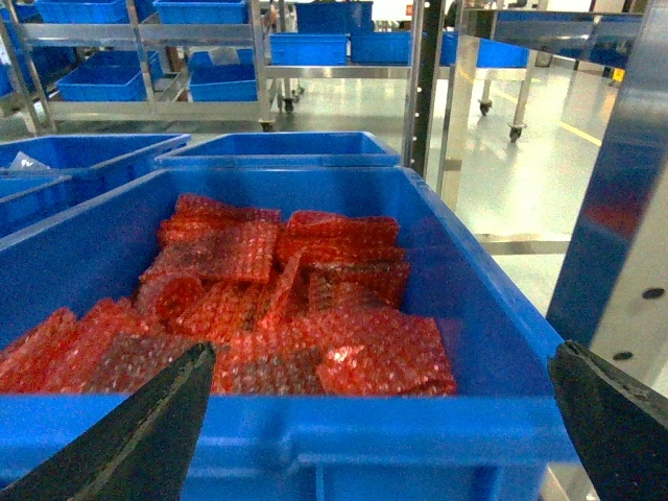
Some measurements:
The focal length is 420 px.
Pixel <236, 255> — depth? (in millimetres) 453 mm
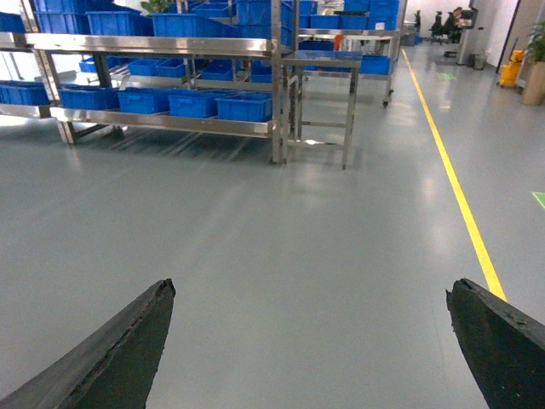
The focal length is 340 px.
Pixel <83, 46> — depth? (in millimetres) 2476 mm
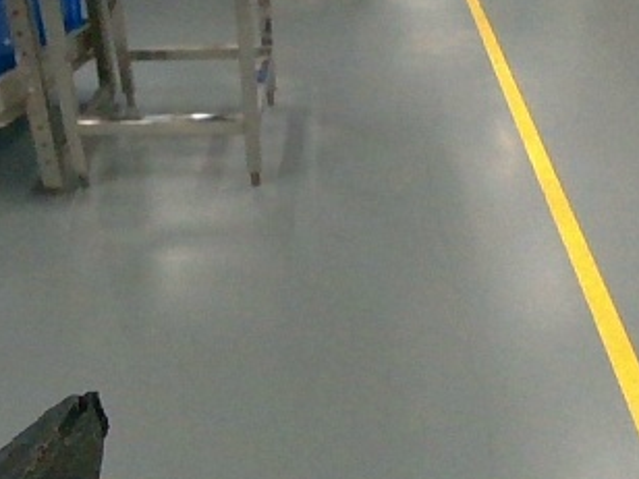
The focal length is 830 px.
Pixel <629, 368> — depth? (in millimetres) 1600 mm
